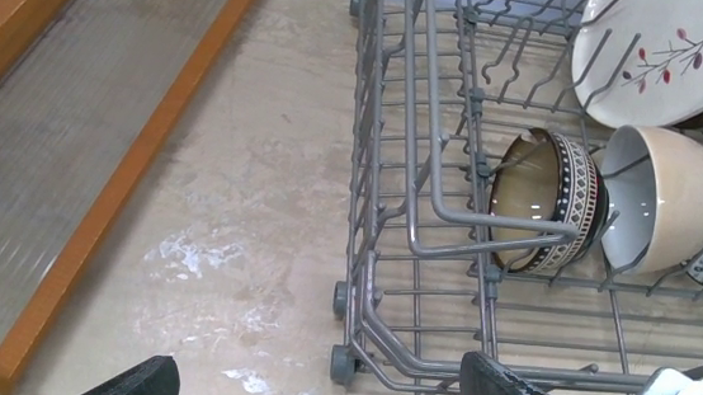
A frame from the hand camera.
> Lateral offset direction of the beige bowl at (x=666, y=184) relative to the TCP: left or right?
Should be right.
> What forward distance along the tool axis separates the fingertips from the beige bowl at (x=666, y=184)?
208 millimetres ahead.
